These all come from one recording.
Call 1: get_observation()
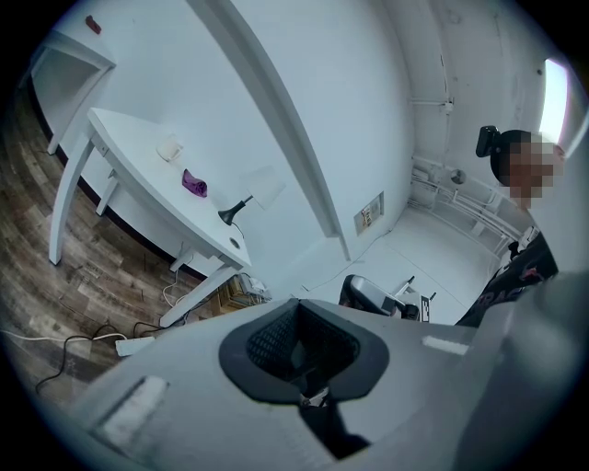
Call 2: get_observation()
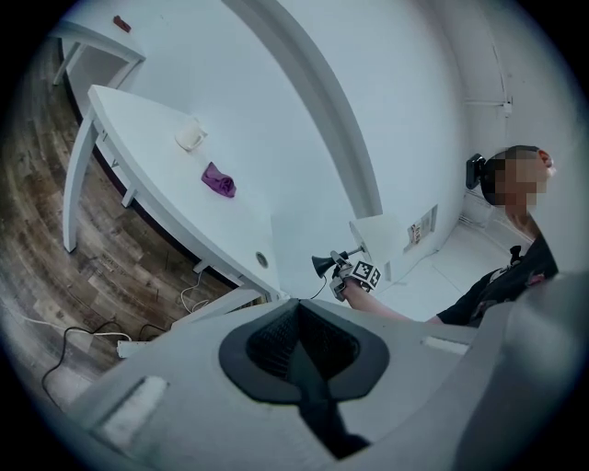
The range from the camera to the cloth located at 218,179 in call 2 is 0.43 m.
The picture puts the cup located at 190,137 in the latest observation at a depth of 0.34 m.
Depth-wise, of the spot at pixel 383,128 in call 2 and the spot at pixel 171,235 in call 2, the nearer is the spot at pixel 383,128 in call 2.
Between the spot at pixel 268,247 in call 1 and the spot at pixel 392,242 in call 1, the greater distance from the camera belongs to the spot at pixel 392,242 in call 1.
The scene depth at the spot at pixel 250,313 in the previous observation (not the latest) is 0.08 m.
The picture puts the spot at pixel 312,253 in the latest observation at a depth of 1.17 m.
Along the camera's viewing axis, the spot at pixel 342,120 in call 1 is 0.87 m out.
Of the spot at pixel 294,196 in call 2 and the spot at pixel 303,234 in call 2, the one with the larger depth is the spot at pixel 303,234 in call 2.
